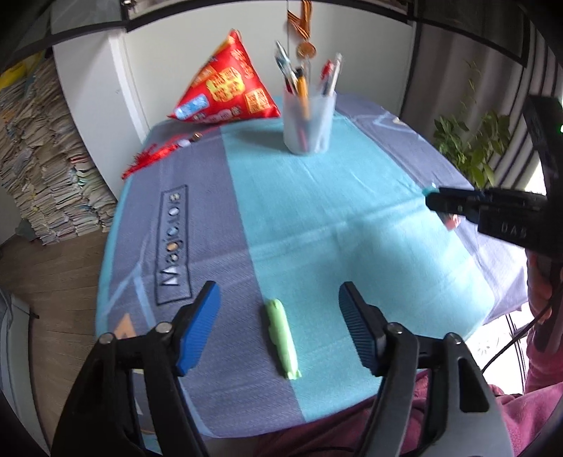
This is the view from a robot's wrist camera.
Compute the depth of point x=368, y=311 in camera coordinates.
8.1 centimetres.
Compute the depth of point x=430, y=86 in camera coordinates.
60.1 centimetres.
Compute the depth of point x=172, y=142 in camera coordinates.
35.0 centimetres.
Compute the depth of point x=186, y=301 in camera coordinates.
17.5 centimetres.
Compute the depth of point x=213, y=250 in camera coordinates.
20.8 centimetres.
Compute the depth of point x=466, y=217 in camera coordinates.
12.7 centimetres.
